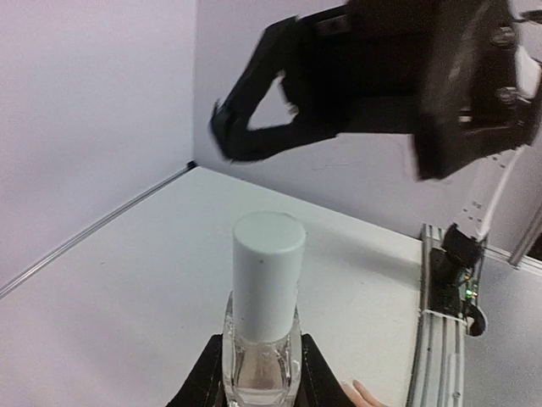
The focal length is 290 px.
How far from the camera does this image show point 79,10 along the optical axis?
16.32 inches

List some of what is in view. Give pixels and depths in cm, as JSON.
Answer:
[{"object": "bottle", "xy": [263, 339], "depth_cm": 7.0}]

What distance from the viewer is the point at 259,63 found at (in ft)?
0.334

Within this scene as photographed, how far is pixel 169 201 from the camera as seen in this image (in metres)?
0.731

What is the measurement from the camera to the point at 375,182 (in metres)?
0.715

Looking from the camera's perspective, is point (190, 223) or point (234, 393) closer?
point (234, 393)

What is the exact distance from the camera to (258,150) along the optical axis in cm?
10.5

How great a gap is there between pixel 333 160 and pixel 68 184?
65.2cm

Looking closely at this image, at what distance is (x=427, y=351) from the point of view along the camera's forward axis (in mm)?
394

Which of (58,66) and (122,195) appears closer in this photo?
(58,66)

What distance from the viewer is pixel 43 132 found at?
446mm

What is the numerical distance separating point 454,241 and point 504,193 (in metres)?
0.276

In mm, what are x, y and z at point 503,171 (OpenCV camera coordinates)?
(401, -44, 366)

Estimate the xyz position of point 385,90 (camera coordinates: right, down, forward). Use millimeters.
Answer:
(55, -49, 117)

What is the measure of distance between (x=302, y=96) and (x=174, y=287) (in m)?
0.460

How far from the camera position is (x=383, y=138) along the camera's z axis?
25.95 inches

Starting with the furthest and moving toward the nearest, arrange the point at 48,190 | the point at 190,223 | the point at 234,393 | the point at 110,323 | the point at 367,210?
the point at 367,210 → the point at 190,223 → the point at 48,190 → the point at 110,323 → the point at 234,393

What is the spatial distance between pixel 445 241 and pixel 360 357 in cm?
28.6
